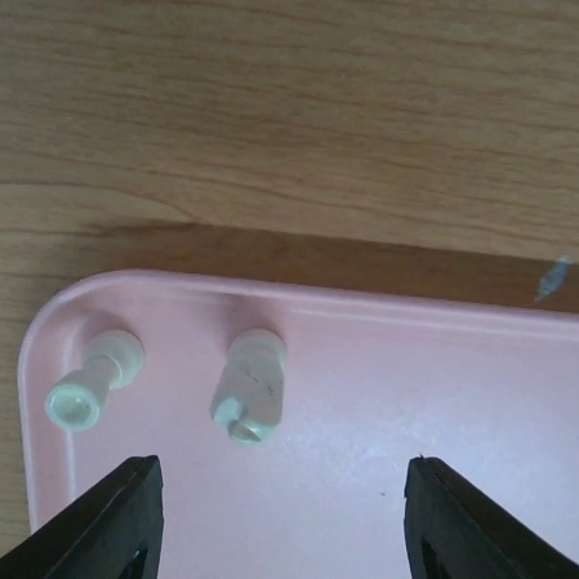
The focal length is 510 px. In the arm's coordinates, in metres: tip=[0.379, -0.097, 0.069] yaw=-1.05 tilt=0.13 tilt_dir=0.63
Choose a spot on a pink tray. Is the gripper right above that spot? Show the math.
Pink tray: pixel (565, 413)
Spot straight below the gripper: (286, 427)
Offset right in the image ≈ 0.083 m
Offset up in the image ≈ -0.014 m (as if seen from straight overhead; perspective puts the point's pixel above the landing spot)
Image right, in the arm's axes = (cos(yaw), sin(yaw)) = (cos(-1.05), sin(-1.05)) = (0.498, -0.867)
Image up, in the arm's axes = (-sin(yaw), cos(yaw)) = (0.867, 0.498)
Move = offset right · image right + offset up · image up = 0.083 · (0.498, -0.867) + (-0.014) · (0.867, 0.498) = (0.029, -0.079) m
Goal = tip + move = (0.379, -0.097) + (0.029, -0.079) = (0.408, -0.176) m
Length of the move = √(0.029² + (-0.079)²) = 0.084 m
Lined up (within 0.02 m)? 0.084 ≥ 0.02, so no
